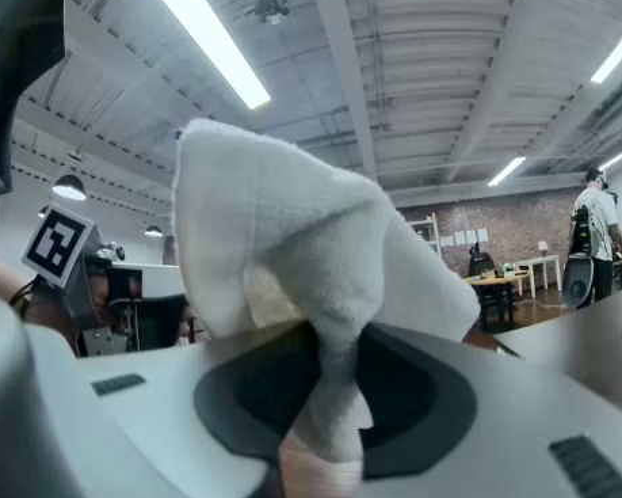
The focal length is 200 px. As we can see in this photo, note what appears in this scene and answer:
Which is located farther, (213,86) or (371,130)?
(371,130)

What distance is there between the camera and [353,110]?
177.4 cm

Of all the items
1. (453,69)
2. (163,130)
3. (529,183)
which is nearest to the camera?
(453,69)

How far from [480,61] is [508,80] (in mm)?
371

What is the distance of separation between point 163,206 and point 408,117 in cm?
656.2

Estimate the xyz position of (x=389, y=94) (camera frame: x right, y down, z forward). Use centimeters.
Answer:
(87.8, -178.5, 185.0)

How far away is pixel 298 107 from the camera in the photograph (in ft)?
7.071

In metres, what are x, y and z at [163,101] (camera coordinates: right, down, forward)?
(-1.651, -1.484, 1.641)

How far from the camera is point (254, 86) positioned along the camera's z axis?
4.062 feet

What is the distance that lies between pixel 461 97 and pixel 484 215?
3243 mm

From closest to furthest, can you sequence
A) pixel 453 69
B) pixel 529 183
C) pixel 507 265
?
pixel 453 69
pixel 507 265
pixel 529 183

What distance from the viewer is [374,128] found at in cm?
251.7

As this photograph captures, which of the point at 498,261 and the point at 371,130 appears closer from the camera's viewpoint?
the point at 371,130

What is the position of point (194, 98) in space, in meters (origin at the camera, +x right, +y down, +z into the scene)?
(-1.425, -1.670, 1.876)

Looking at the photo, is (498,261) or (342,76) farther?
(498,261)

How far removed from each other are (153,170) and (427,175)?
5769mm

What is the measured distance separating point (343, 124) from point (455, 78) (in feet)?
5.076

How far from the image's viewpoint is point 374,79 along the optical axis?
65.32 inches

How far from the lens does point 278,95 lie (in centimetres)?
195.0

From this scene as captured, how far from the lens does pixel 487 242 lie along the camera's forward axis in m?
3.697

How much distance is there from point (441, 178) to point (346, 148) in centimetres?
249.7

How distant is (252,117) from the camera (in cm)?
229.8

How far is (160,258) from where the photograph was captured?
6.347 m
